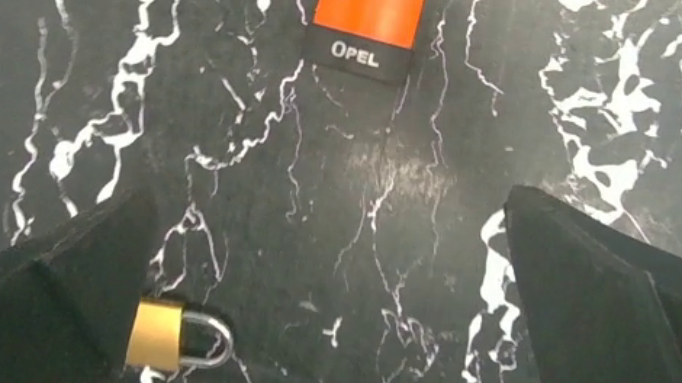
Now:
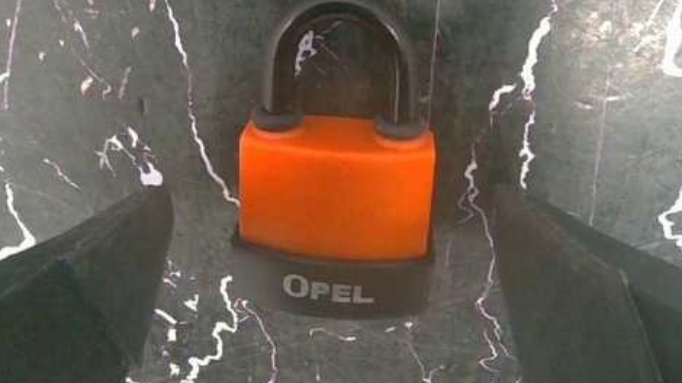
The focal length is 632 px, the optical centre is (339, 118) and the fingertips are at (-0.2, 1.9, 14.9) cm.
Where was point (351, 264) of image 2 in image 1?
[371, 41]
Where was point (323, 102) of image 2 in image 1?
out of view
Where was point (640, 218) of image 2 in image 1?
[529, 71]
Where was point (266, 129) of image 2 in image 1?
out of view
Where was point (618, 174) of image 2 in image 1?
[519, 40]
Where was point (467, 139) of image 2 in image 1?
[442, 4]
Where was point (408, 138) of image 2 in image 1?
out of view
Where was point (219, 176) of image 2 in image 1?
[302, 6]
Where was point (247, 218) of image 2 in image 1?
[321, 9]
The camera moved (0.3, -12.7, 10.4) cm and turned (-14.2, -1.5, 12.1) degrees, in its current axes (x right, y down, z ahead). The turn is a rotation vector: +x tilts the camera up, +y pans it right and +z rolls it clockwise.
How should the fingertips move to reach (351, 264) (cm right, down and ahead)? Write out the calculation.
In image 1: (371, 41)
Lens distortion: small
With the camera's turn undone = (371, 41) rotated by (14.2, 1.5, -12.1) degrees = (355, -133)
Parallax in y = -133 - 264 = -397 px
Pixels from centre = -133 - 118 = -251 px
Depth = (focal length * move down - pixels from centre * move ahead) / parallax = (632 * (-12.7) - (-251) * 10.4) / (-397) = (-8026.4 - (-2610.4)) / (-397) = -5416 / (-397) = 13.6 cm
Right of the camera = (x - centre x) * depth / focal length = (351 - 339) * 13.6 / 632 = 0.3 cm
Down from the camera = (y - centre y) * depth / focal length = (264 - 118) * 13.6 / 632 = 3.1 cm
Offset = (right, down, depth) - fingertips = (0.3, 3.1, 13.6) - (-0.2, 1.9, 14.9) = (0.5, 1.2, -1.3) cm
Would the fingertips close on that exact spot? yes
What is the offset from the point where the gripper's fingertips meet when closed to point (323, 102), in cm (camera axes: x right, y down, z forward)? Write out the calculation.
In image 1: out of view, so can't triangulate
Depth by eye: about 14.4 cm
Right of the camera = (x - centre x) * depth / focal length = (323 - 339) * 14.4 / 632 = -0.4 cm
Down from the camera = (y - centre y) * depth / focal length = (102 - 118) * 14.4 / 632 = -0.4 cm
Offset = (right, down, depth) - fingertips = (-0.4, -0.4, 14.4) - (-0.2, 1.9, 14.9) = (-0.2, -2.3, -0.5) cm
Would the fingertips close on that exact spot? no
